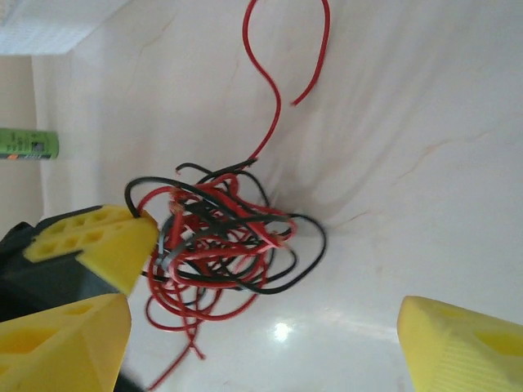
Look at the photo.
Question: The white basket at column 35, row 26 sits on which side of the fingers, left or right?
Answer: left

Question: How far ahead, along the approach direction, is the white basket at column 35, row 26 from the gripper fingers, in cm? Round it.
Answer: 33

Question: quick one: wrist camera frame, up or down for the fingers to point at the white basket at column 35, row 26
Answer: up

